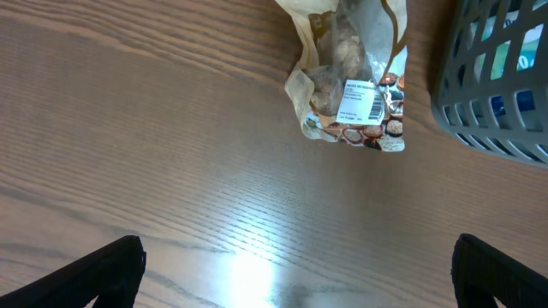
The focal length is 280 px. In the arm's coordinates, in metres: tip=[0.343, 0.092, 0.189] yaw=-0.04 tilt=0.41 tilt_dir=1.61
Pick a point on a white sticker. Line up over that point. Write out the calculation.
White sticker: pixel (362, 103)
Where the gripper would land: (281, 175)
Error right in the picture ≈ 0.075 m
Error up in the picture ≈ 0.073 m
Picture right, in the arm's axes = (cos(yaw), sin(yaw)) = (cos(-0.04), sin(-0.04)) = (0.999, -0.040)
Picture up, in the arm's axes = (-sin(yaw), cos(yaw)) = (0.040, 0.999)
Move = error right × picture right + error up × picture up = 0.075 × (0.999, -0.040) + 0.073 × (0.040, 0.999) = (0.078, 0.070) m
New position = tip + move = (0.343, 0.092) + (0.078, 0.070) = (0.421, 0.162) m
Length of the move = √(0.078² + 0.070²) = 0.105 m
Lined up before the move (within 0.02 m)? 0.105 ≥ 0.02, so no
